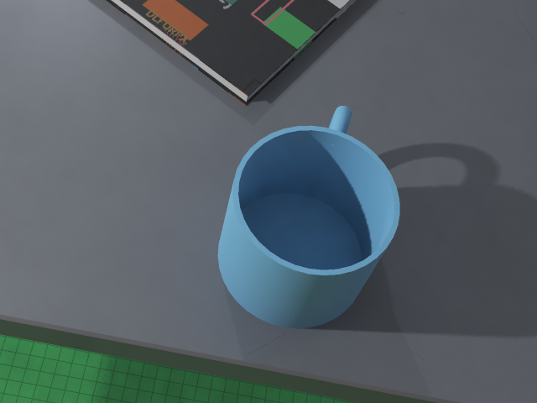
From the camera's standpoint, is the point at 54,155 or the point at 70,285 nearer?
the point at 70,285

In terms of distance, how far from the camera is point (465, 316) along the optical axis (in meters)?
0.538

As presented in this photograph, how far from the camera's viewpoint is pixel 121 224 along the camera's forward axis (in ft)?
1.746

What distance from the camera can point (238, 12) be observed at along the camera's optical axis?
60.9cm

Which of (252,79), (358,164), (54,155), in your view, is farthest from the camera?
(252,79)

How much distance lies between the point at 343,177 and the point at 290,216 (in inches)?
1.77

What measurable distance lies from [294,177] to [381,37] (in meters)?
0.152

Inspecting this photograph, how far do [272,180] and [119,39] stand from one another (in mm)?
152

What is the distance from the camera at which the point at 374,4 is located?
64.7cm

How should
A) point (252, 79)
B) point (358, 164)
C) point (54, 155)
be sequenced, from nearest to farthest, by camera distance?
point (358, 164)
point (54, 155)
point (252, 79)

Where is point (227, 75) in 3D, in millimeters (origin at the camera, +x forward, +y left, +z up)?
(582, 26, 81)

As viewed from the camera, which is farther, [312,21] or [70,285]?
[312,21]

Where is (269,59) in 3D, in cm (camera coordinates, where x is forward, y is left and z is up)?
(59.4, -0.1, 9.4)

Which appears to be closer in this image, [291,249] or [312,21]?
[291,249]

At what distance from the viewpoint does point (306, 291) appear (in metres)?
0.471

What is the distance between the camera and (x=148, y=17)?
1.953 ft

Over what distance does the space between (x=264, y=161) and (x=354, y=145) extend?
0.052 meters

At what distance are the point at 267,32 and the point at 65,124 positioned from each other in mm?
149

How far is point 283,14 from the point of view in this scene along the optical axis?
0.614 m

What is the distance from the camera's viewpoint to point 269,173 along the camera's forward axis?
20.68 inches

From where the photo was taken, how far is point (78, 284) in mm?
510

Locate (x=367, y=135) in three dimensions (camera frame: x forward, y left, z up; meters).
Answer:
(0.590, -0.065, 0.043)

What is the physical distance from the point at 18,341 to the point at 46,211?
38.37 inches
